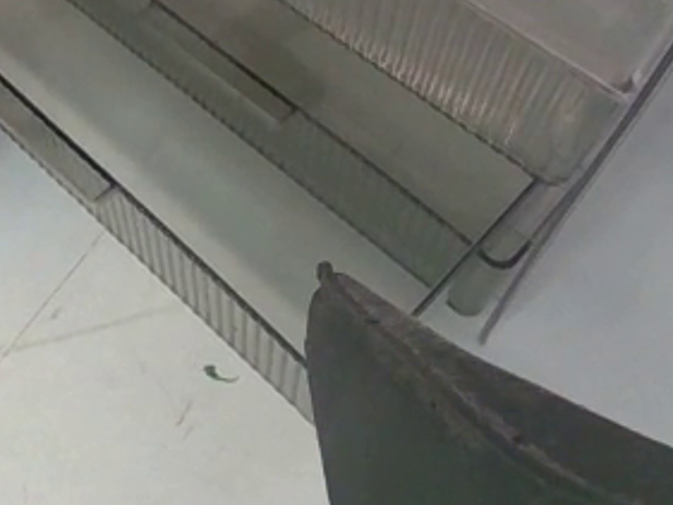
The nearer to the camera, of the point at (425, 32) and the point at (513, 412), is the point at (513, 412).
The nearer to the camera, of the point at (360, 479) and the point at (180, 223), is the point at (360, 479).
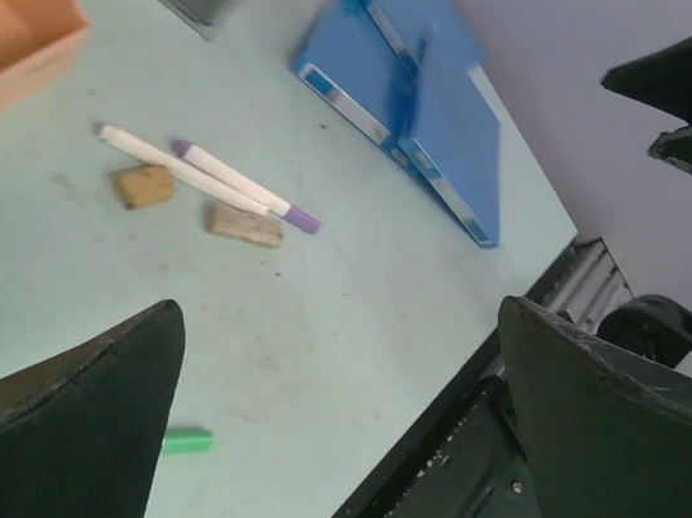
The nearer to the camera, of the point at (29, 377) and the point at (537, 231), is the point at (29, 377).
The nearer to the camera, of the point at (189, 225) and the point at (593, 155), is the point at (189, 225).
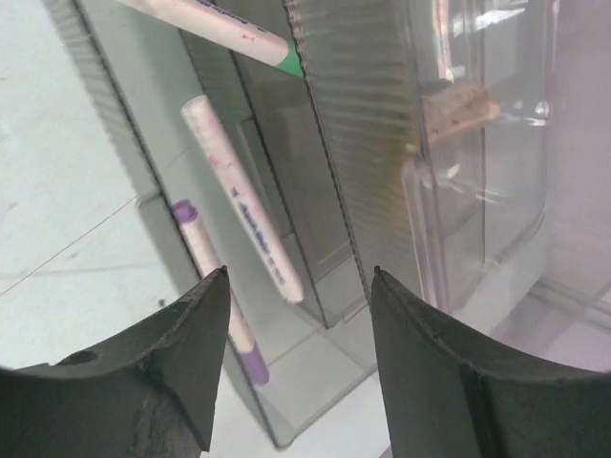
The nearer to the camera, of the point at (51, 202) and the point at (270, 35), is the point at (270, 35).
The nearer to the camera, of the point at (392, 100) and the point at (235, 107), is the point at (392, 100).
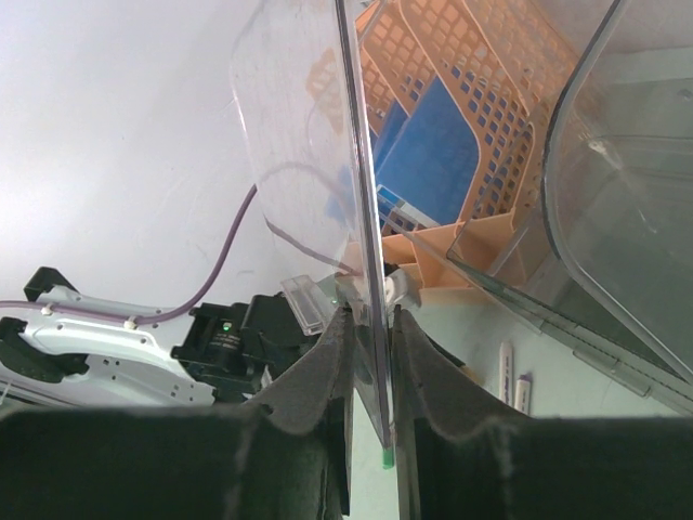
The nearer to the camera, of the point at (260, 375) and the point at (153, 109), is the point at (260, 375).
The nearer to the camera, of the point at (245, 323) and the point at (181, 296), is the point at (245, 323).
